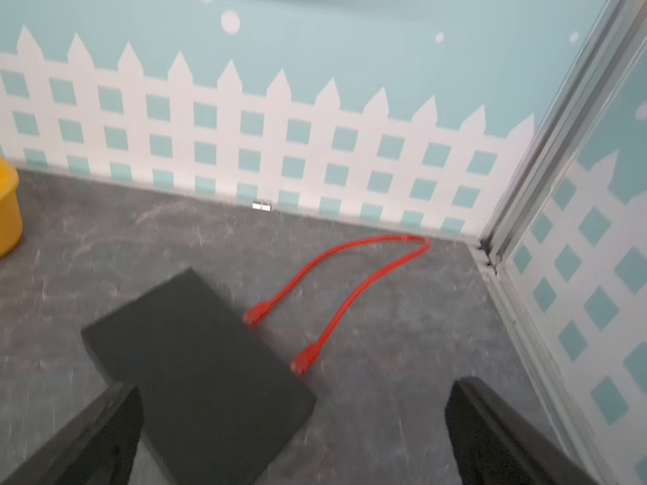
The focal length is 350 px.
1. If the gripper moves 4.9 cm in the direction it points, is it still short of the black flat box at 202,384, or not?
yes
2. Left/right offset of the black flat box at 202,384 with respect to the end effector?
left: 0.068 m
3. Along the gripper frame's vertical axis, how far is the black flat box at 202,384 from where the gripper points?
down: 0.130 m
